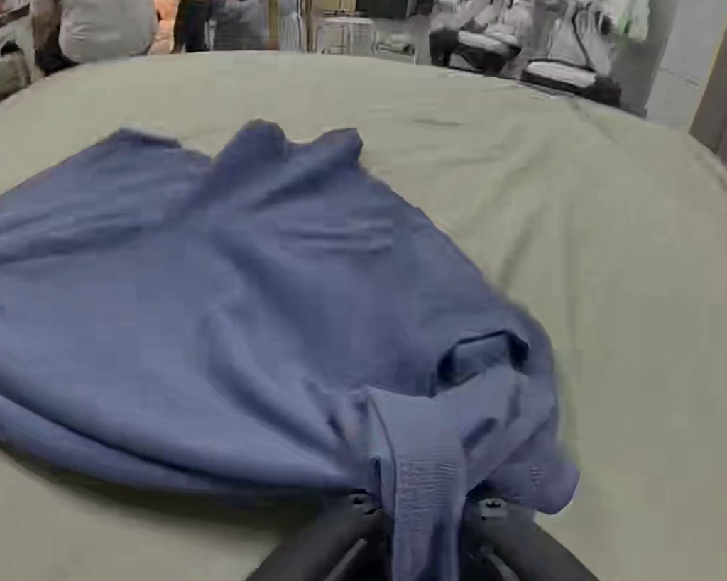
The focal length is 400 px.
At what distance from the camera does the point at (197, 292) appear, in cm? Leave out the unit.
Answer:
21.2
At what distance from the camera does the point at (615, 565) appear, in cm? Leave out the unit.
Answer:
13.2
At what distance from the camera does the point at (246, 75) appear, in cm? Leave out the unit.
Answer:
71.8
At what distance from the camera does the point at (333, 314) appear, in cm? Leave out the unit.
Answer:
20.2
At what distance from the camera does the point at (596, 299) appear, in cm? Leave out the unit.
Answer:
26.8
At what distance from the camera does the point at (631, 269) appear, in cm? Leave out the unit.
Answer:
29.9
